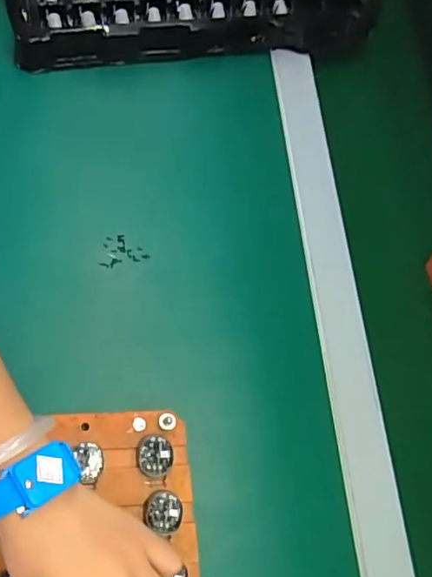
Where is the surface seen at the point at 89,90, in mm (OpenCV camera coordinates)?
(-128, -187, 501)

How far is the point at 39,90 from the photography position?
48.2cm

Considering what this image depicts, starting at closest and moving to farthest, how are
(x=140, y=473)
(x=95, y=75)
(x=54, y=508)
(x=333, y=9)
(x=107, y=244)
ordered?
(x=54, y=508)
(x=140, y=473)
(x=107, y=244)
(x=95, y=75)
(x=333, y=9)

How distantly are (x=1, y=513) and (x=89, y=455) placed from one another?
0.326 ft

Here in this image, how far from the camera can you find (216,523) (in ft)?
1.217

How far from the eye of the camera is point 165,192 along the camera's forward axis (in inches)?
19.22

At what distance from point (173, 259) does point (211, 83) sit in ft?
0.664

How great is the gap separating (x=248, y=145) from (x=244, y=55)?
0.089 metres

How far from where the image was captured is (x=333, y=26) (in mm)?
557

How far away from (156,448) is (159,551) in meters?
0.083

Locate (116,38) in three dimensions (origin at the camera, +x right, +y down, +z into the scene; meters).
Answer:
(-0.099, -0.228, 0.495)

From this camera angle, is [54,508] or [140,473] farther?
[140,473]

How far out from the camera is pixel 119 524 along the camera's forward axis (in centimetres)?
27.7

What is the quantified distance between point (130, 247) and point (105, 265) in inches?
1.08

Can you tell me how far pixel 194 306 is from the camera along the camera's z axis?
437 millimetres

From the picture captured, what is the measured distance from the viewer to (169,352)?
1.371 feet

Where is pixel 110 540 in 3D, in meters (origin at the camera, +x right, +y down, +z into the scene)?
(-0.060, 0.140, 0.265)

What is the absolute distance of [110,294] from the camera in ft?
1.378

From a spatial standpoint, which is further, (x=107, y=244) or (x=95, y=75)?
(x=95, y=75)

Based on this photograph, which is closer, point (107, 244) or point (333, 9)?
point (107, 244)

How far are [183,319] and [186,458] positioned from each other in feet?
0.376

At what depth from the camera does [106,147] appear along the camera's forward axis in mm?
503

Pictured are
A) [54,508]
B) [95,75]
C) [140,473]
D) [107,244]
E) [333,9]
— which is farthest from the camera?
[333,9]
